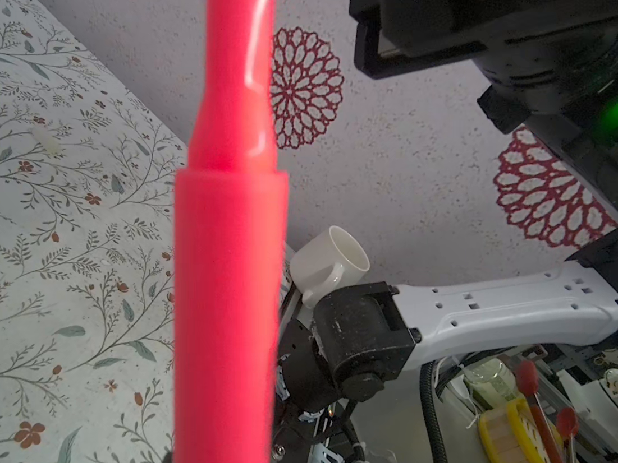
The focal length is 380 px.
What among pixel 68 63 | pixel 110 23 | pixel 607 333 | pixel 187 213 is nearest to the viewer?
pixel 187 213

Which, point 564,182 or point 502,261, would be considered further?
point 502,261

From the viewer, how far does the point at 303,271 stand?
0.58m

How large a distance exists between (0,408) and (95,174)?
282 mm

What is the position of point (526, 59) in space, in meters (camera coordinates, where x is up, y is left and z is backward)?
(0.058, -0.076, -0.165)

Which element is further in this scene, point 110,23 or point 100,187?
point 110,23

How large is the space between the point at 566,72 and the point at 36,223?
0.39 m

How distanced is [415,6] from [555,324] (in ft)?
1.15

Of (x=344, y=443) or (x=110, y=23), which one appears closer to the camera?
(x=344, y=443)

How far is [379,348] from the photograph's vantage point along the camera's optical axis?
0.34 metres

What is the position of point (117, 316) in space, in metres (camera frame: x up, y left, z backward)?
(-0.076, 0.182, -0.323)

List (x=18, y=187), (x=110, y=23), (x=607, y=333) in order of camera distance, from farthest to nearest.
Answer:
(x=110, y=23)
(x=607, y=333)
(x=18, y=187)

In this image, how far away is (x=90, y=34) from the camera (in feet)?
2.14

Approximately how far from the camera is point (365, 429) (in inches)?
18.83

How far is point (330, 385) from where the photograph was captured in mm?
384

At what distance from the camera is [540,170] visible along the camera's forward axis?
23.80 inches

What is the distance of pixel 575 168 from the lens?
0.837 feet

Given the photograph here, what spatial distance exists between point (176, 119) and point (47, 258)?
1.408 feet

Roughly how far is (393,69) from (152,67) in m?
0.62

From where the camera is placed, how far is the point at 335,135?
0.64m

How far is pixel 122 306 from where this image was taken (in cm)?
33.4

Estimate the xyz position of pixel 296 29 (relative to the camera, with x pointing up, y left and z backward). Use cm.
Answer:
(28.6, 2.8, -60.1)

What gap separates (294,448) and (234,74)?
39.0 centimetres
